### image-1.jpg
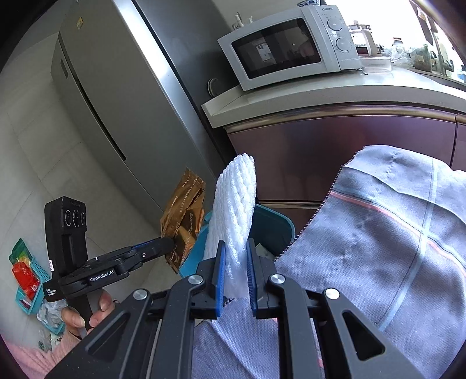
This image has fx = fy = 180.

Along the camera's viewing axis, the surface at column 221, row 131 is 0.563 meters out.
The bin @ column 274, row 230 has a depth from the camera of 0.331 meters.
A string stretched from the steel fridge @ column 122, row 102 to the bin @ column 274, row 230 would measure 0.635 meters.
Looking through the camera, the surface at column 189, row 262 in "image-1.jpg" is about 0.352 meters away.
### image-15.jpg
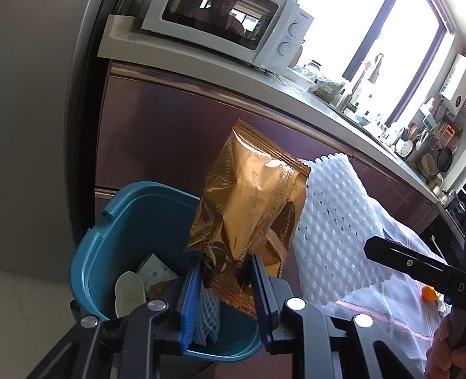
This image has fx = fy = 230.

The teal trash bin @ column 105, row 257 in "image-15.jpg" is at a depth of 0.218 meters.
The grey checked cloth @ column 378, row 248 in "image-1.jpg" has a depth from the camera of 0.124 meters.
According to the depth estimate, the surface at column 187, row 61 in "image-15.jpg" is 0.380 meters from the camera.
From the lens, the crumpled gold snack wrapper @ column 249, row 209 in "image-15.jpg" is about 0.125 meters away.
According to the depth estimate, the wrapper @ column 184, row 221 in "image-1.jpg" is 0.180 meters from the camera.
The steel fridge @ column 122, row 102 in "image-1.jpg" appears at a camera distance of 0.469 meters.
